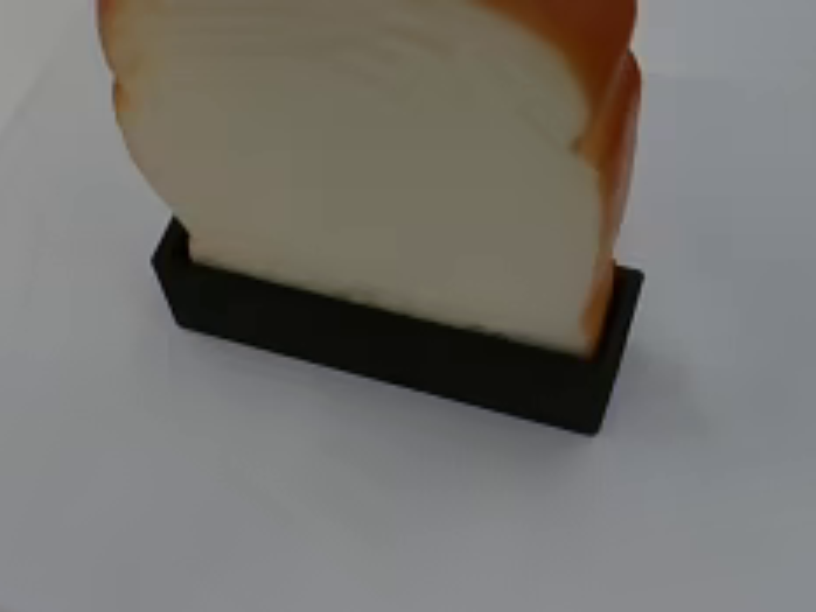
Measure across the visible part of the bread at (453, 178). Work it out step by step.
Physical size ≈ 10.7 cm
Edges: (145, 178), (628, 178)
Size in the image = 628 - 145 = 483 px
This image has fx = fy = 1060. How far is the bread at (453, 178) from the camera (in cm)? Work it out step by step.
Distance from the camera = focal length × physical size / size in the image = 1060 × 10.7 / 483 = 23.5 cm
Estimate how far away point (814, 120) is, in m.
0.317
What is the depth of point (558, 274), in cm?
23.4
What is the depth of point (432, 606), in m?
0.260
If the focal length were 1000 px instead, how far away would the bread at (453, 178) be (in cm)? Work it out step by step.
Distance from the camera = focal length × physical size / size in the image = 1000 × 10.7 / 483 = 22.2 cm
